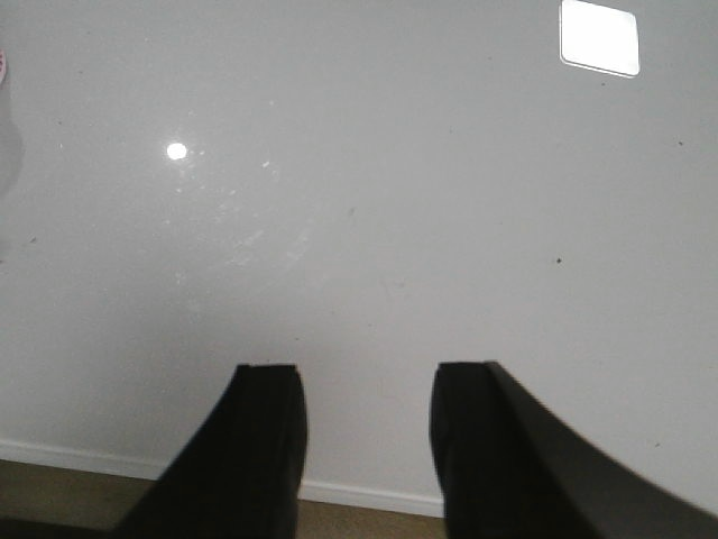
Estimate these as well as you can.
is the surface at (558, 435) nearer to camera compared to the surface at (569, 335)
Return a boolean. true
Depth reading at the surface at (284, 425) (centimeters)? 8.9 cm
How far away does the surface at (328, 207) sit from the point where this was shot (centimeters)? 38.2 cm
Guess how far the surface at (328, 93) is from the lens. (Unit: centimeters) 41.9 cm
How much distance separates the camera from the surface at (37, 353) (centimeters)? 31.9 cm
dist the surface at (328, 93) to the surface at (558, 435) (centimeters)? 37.0 cm
